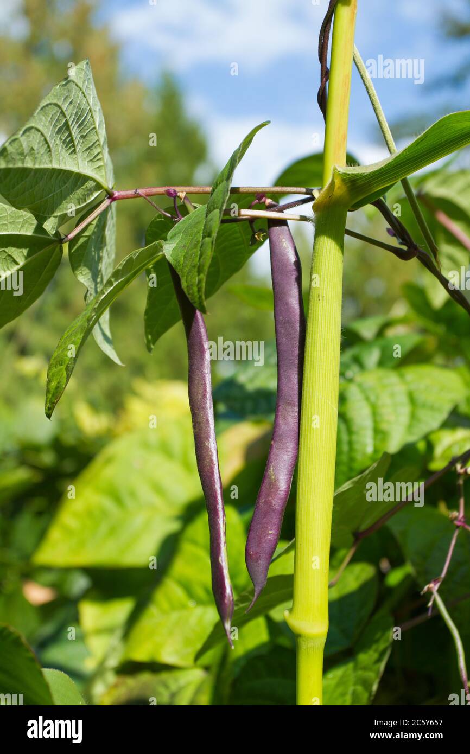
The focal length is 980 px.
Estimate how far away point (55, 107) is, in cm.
35.6
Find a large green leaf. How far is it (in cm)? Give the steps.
Position in the image: (202, 231)
Endpoints: (183, 287), (261, 123)
Apparent size = √((261 - 183)² + (287 - 123)²) = 182 px
Actual size ≈ 6.1 cm
Distance = focal length · actual size / apparent size = 980 · 6.1 / 182 = 32.8 cm
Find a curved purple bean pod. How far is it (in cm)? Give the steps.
Position in the image: (284, 406)
Endpoints: (248, 608), (287, 225)
Apparent size = √((287 - 248)² + (608 - 225)²) = 385 px
Actual size ≈ 14.1 cm
Distance = focal length · actual size / apparent size = 980 · 14.1 / 385 = 35.9 cm
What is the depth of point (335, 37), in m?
0.354
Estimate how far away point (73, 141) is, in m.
0.374
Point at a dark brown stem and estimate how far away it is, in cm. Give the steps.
Position in the image: (208, 190)
Endpoints: (112, 195), (312, 189)
Apparent size = √((312 - 112)² + (195 - 189)²) = 200 px
Actual size ≈ 7.6 cm
Distance = focal length · actual size / apparent size = 980 · 7.6 / 200 = 37.2 cm
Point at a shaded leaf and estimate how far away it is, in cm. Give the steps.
Position in the image: (90, 320)
Endpoints: (45, 409), (158, 243)
Apparent size = √((158 - 45)² + (409 - 243)²) = 201 px
Actual size ≈ 7.3 cm
Distance = focal length · actual size / apparent size = 980 · 7.3 / 201 = 35.6 cm
